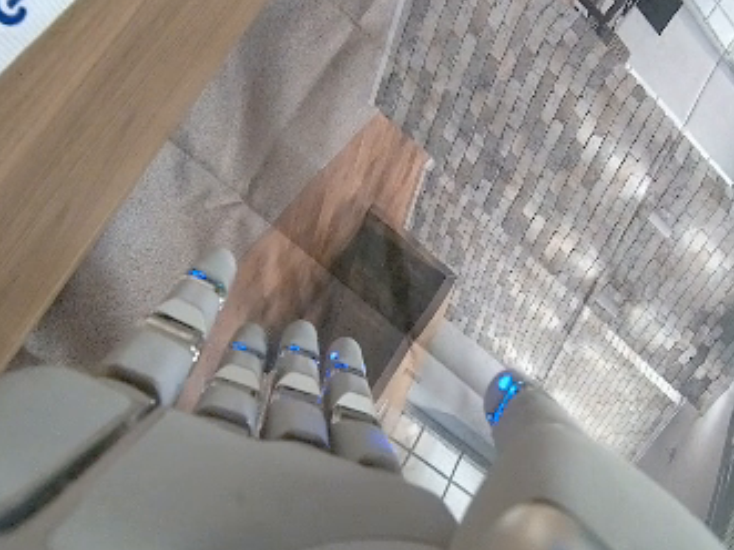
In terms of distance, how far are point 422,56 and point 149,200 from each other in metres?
0.330

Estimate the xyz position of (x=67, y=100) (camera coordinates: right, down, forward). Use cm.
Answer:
(-17.8, -9.5, 31.7)

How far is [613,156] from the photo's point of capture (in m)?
0.638

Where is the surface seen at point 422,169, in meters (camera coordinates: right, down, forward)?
(0.064, -0.108, 0.564)

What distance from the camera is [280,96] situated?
535mm

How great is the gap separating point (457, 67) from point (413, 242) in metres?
0.205

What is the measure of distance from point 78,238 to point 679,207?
2.322 ft

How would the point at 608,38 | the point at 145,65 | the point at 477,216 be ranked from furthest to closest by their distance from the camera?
the point at 608,38, the point at 477,216, the point at 145,65

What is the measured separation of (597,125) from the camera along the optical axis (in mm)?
638

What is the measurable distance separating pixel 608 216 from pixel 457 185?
0.214m

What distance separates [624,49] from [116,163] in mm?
626

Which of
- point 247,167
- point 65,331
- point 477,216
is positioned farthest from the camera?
point 477,216

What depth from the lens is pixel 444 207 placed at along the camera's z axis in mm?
566

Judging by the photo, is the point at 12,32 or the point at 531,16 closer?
the point at 12,32

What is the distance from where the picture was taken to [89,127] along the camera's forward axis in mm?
354

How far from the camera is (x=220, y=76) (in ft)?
1.726

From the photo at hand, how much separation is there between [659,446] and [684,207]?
0.302 meters

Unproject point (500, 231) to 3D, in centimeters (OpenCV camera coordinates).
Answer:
(16.1, -4.6, 58.5)

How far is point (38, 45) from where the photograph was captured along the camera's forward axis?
0.882ft

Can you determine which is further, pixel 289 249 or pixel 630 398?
pixel 630 398

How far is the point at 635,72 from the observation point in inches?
26.07

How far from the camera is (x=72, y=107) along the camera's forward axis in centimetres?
32.5

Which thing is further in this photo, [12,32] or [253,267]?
[253,267]
